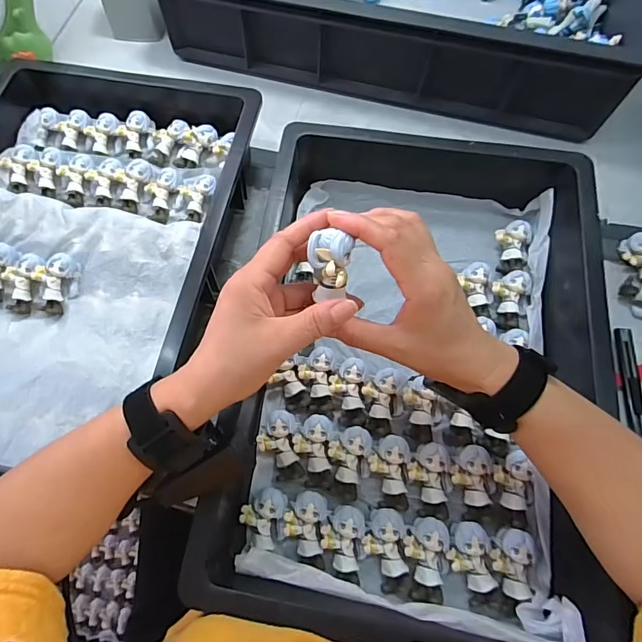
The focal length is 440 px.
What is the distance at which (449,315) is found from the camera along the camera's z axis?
29.2cm

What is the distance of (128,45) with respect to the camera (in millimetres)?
644

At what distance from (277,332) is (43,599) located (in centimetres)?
21.9

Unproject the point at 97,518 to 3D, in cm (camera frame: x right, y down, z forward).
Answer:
(-15.2, 13.2, 28.8)

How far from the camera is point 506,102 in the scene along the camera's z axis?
56.2cm

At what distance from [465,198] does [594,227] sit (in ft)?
0.491

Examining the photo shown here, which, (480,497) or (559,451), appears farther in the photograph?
(480,497)

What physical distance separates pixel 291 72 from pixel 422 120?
7.58 inches

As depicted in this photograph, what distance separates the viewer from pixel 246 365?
0.270 meters

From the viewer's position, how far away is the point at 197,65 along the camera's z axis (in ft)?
2.103

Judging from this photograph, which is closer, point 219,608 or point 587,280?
point 219,608

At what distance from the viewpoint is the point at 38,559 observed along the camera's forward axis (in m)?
0.267

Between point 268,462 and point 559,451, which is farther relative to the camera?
point 268,462

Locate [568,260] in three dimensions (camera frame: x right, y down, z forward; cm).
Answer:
(23.9, -6.1, 45.7)

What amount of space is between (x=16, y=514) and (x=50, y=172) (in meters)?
0.391

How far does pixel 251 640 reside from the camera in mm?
278

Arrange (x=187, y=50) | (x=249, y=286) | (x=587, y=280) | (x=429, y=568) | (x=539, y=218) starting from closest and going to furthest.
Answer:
(x=249, y=286) → (x=429, y=568) → (x=587, y=280) → (x=539, y=218) → (x=187, y=50)

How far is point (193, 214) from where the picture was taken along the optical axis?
47.4 centimetres

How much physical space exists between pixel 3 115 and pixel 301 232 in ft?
1.676

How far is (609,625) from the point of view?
0.344 meters

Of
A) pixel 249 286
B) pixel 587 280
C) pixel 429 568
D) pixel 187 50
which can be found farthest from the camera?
pixel 187 50

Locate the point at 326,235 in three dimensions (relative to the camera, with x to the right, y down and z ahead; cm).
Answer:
(0.1, -5.5, 28.1)

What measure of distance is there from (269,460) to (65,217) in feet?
1.112
